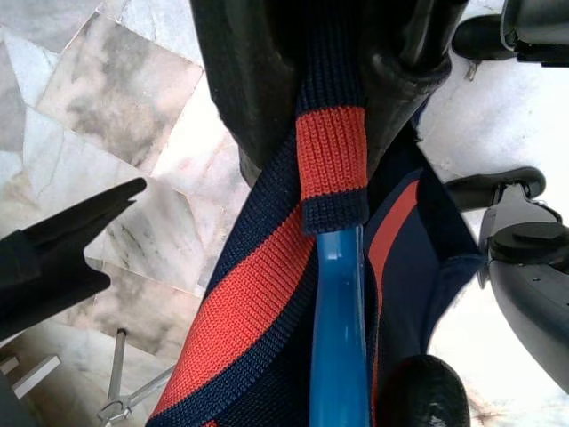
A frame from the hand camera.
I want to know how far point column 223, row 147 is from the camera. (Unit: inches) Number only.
31.4

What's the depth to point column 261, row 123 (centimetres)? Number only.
6.7

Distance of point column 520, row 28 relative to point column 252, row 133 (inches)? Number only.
14.0

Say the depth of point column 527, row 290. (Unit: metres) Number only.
0.300

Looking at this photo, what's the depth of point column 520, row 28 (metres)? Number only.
0.309

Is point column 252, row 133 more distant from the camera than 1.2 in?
yes

